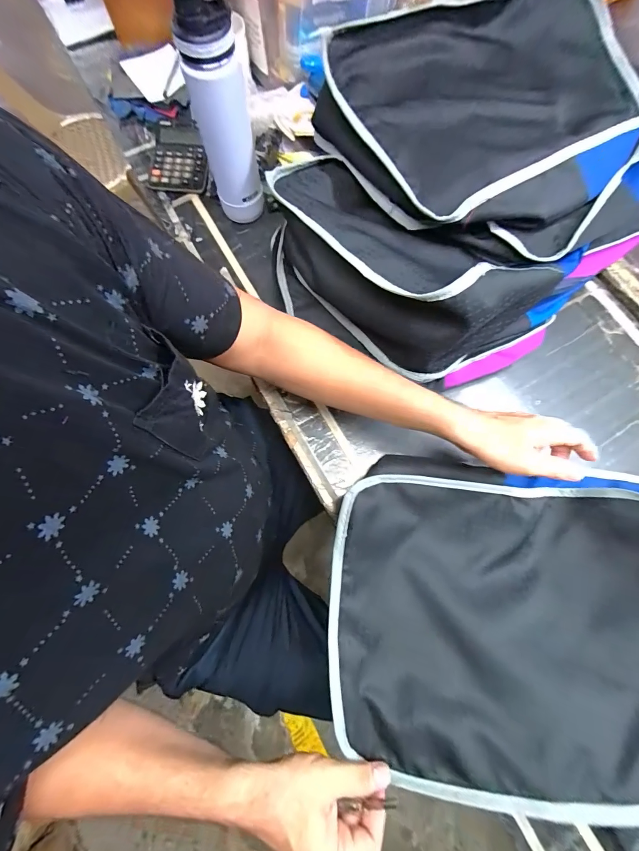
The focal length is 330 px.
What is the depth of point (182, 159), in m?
0.627
